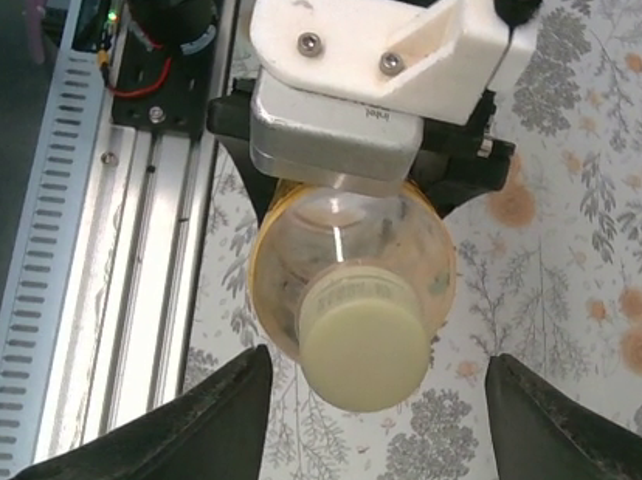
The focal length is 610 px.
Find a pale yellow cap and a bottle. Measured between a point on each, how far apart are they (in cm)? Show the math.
Pale yellow cap: at (362, 329), depth: about 13.7 cm
Bottle: at (352, 274), depth: about 14.5 cm
Gap in the image plane: about 1.3 cm
Depth gap = 14.5 - 13.7 = 0.8 cm
Distance = sqrt(gap in the image plane^2 + depth gap^2) = sqrt(1.3^2 + 0.8^2) = 1.5 cm
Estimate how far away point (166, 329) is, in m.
0.46
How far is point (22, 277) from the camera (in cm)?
44.3
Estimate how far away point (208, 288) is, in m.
0.47
